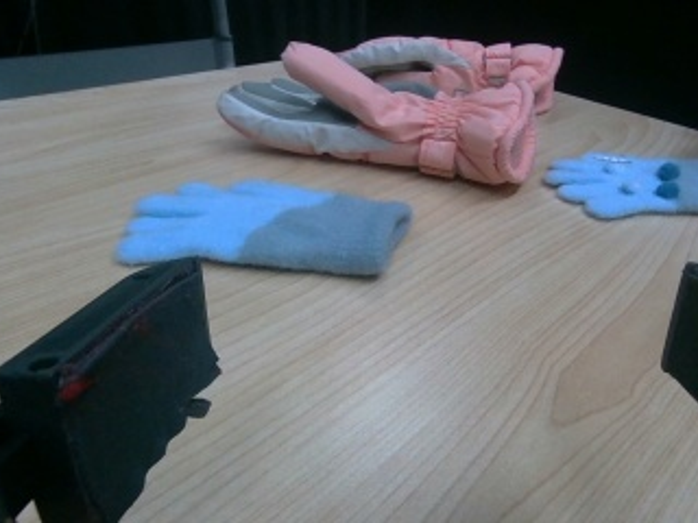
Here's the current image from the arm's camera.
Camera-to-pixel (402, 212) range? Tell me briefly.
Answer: Maybe 9.3 inches.
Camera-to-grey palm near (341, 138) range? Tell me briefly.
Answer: Maybe 11.9 inches.
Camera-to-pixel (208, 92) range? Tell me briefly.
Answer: Maybe 17.6 inches.
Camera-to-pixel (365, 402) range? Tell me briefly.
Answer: Maybe 6.3 inches.
